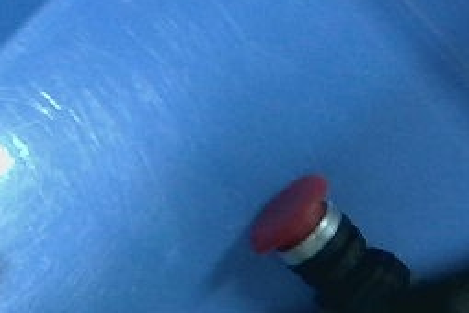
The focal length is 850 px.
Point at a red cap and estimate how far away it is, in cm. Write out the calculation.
Location: (293, 216)
Endpoints: (257, 251), (327, 181)
Size in the image = √((327 - 257)² + (251 - 181)²) = 99 px
True size ≈ 3.6 cm
Distance = focal length × true size / size in the image = 850 × 3.6 / 99 = 30.9 cm
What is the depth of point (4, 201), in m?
0.33
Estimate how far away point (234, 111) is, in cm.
33.0
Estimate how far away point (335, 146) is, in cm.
33.2
